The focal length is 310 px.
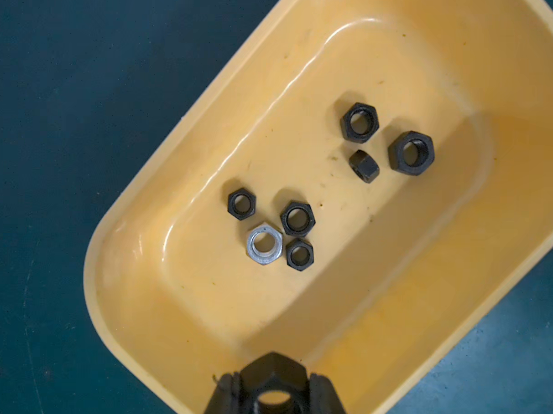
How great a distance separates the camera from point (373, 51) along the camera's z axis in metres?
0.195

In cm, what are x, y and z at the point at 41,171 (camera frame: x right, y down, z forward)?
(-15.4, -2.1, 20.2)

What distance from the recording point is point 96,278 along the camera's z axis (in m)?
0.146

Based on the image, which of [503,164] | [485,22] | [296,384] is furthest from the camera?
[503,164]

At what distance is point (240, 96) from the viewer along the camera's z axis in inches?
6.27

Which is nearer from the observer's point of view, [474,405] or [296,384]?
[296,384]

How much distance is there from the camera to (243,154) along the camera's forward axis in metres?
0.200

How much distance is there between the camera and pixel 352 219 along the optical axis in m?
0.205

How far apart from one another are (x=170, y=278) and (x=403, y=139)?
171mm

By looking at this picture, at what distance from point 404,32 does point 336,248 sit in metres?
0.133

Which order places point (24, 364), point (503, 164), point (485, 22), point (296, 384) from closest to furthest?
1. point (296, 384)
2. point (485, 22)
3. point (503, 164)
4. point (24, 364)

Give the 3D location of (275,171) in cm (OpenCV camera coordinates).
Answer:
(-0.1, -2.1, 20.1)

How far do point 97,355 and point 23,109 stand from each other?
163 millimetres

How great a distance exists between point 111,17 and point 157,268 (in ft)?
0.489

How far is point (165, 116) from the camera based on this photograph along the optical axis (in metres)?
0.199

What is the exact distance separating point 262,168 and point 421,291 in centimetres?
12.2

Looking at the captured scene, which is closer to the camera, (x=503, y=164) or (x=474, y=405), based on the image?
(x=503, y=164)

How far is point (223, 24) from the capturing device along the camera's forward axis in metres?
0.194

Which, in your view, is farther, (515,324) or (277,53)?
(515,324)

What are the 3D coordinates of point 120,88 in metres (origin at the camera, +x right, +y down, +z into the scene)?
(-0.099, -0.070, 0.197)

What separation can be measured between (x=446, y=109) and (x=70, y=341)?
0.968 feet

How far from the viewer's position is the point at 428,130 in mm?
200

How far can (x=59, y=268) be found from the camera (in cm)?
20.8
